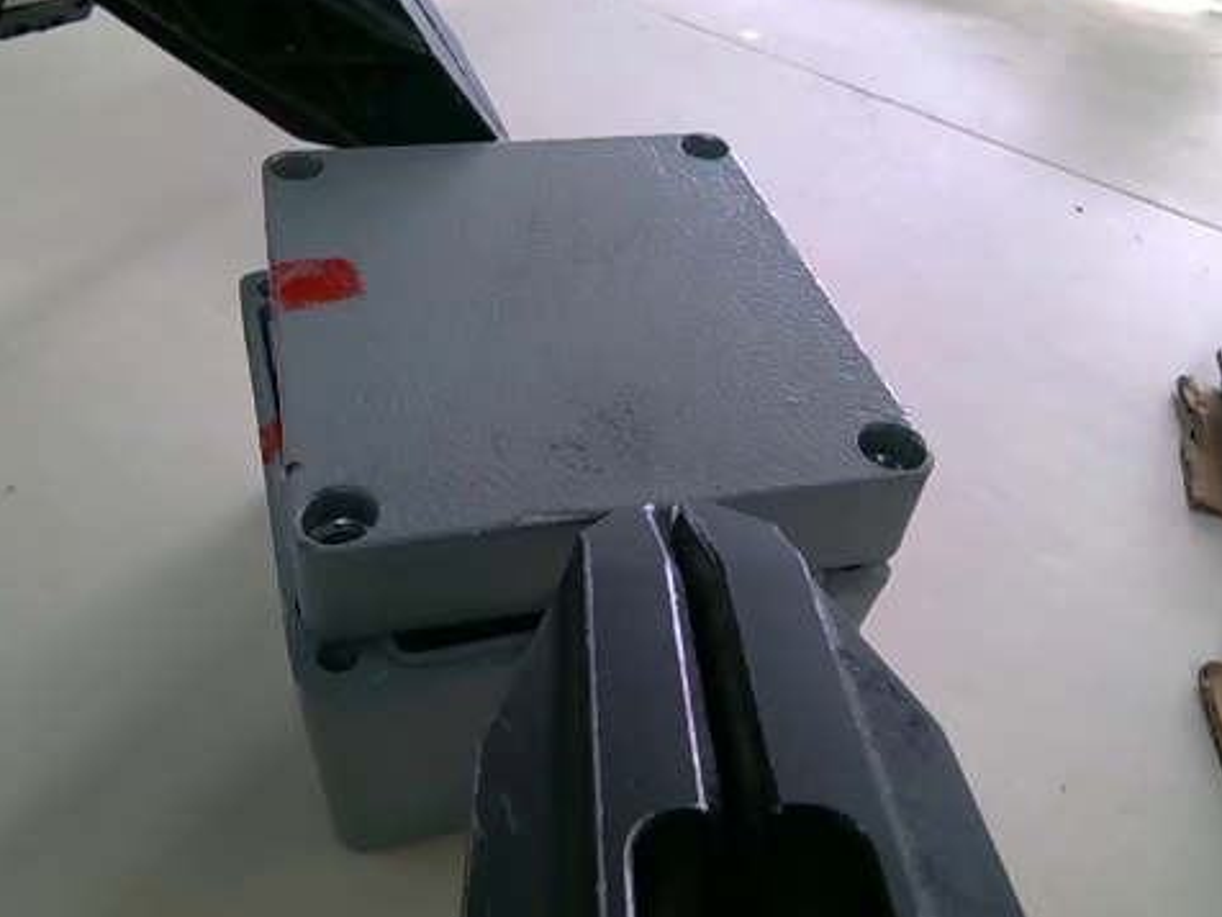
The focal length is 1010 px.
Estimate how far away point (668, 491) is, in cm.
10.5
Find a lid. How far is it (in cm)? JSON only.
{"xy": [576, 340], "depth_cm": 12.2}
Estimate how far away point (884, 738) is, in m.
0.066
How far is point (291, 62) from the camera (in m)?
0.147
